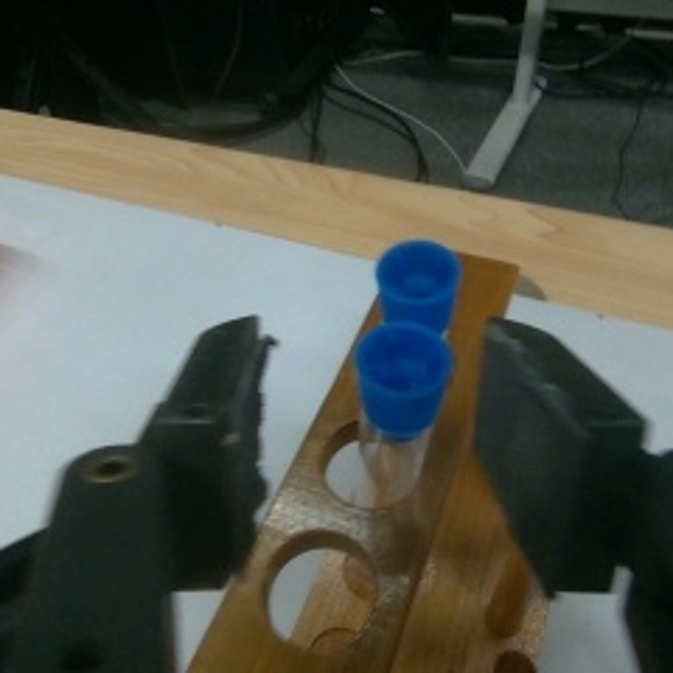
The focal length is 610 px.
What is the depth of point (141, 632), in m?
0.048
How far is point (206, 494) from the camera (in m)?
0.077
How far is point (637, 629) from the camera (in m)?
0.066
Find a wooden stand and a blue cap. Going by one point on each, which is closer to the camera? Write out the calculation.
Wooden stand: pixel (461, 601), depth ≈ 18.2 cm
Blue cap: pixel (405, 354), depth ≈ 10.9 cm
Comparison: 10.9 < 18.2
Answer: blue cap
